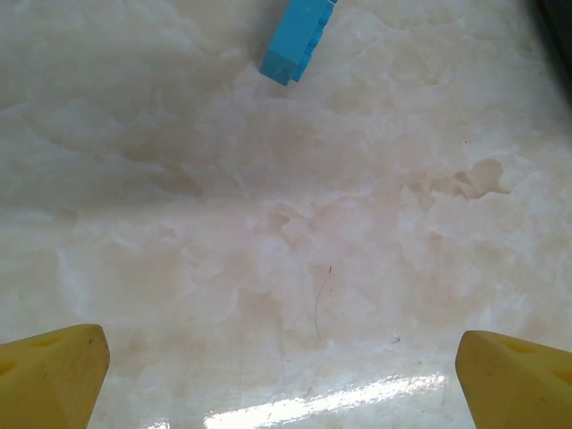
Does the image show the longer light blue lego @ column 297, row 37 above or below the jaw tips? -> above
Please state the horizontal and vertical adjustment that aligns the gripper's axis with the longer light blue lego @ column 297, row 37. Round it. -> 0.01 meters right; 0.08 meters up
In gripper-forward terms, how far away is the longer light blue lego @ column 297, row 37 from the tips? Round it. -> 0.15 meters
